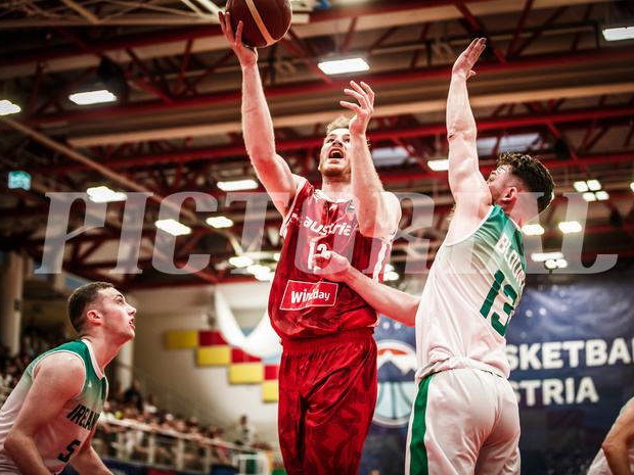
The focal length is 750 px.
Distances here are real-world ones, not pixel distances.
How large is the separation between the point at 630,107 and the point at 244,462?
38.7 feet

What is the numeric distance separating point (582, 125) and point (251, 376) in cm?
1374

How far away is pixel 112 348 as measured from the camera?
4477 mm

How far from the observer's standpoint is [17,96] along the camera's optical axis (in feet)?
50.9

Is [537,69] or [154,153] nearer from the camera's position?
[537,69]

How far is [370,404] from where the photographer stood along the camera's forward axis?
3.96 metres

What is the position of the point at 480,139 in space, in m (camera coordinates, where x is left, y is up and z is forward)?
(-3.55, 2.14, 16.30)

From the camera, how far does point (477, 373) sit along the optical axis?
332 centimetres

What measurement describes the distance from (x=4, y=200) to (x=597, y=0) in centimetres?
1605

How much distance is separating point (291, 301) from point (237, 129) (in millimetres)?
10235

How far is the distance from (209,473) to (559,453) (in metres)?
8.71

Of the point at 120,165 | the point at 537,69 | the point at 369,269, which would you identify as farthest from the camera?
the point at 120,165

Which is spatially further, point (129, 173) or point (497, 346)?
point (129, 173)

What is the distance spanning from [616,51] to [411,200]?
7665 millimetres

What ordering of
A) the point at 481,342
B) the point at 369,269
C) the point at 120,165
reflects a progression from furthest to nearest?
the point at 120,165 → the point at 369,269 → the point at 481,342

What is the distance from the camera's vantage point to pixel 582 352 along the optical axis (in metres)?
19.4

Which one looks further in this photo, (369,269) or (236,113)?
(236,113)

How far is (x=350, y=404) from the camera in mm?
3818

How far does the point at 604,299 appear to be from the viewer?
19.7 meters

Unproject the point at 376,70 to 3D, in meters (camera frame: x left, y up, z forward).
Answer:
(-1.09, 3.03, 13.62)

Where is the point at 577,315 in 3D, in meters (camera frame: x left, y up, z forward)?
(-6.89, -2.06, 19.75)

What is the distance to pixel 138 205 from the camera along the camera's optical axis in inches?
704

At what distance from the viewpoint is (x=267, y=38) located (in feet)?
13.8
